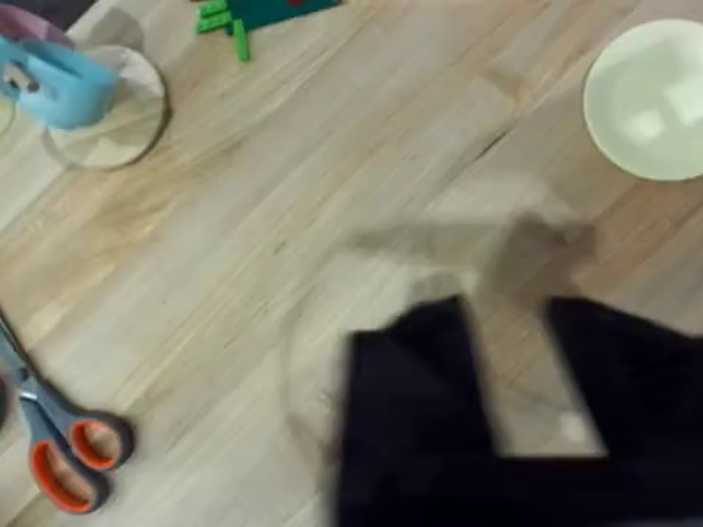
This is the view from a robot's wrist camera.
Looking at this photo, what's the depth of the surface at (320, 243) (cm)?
40.8cm.
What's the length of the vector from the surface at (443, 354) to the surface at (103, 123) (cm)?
38.7cm.
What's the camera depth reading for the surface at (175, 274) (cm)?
42.8cm.
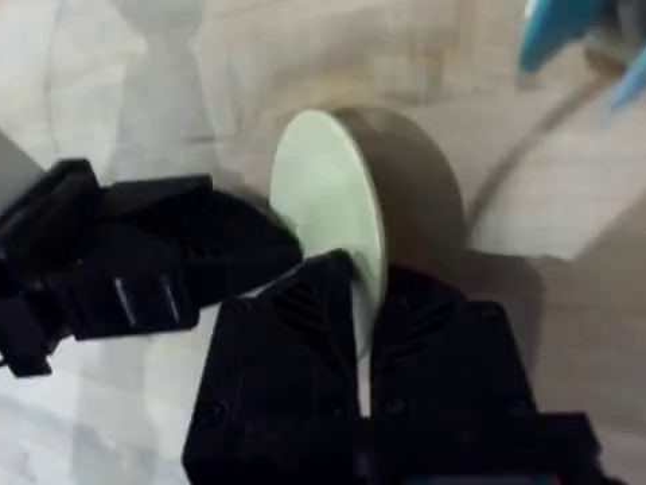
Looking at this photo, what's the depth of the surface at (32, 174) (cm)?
24.6cm.
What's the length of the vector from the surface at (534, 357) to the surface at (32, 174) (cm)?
24.5cm.
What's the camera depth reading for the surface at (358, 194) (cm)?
18.5cm.
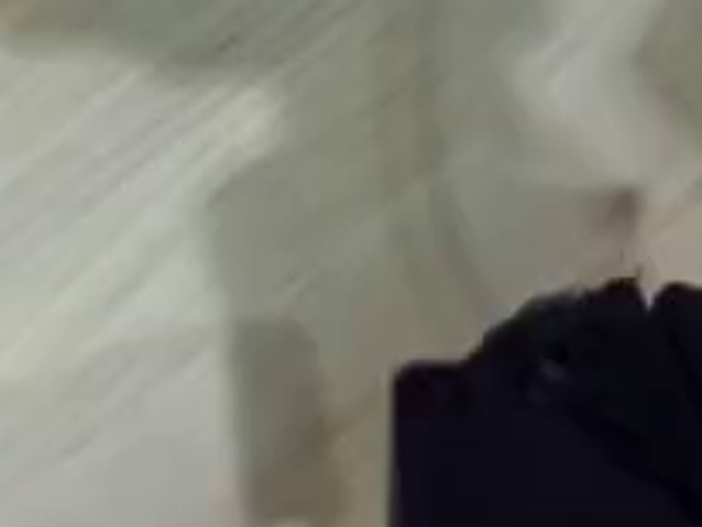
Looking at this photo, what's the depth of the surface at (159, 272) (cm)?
31.1cm.
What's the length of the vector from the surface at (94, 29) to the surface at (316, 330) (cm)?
9.3cm.
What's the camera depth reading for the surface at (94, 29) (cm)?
30.4cm.
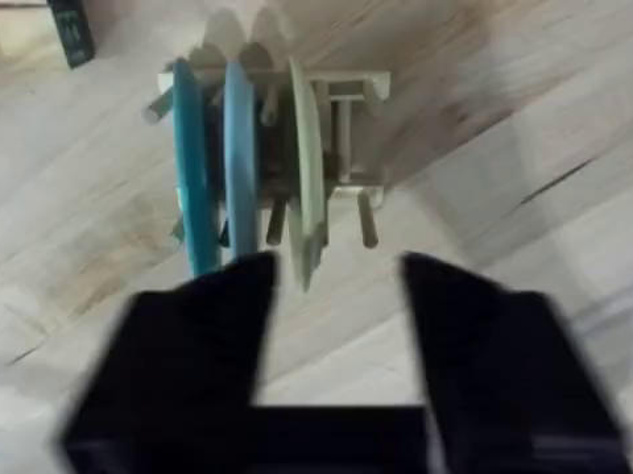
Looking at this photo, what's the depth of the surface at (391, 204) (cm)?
31.6cm.
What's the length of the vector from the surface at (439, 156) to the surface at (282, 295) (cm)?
14.8cm.
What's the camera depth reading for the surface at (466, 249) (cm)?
33.3cm.
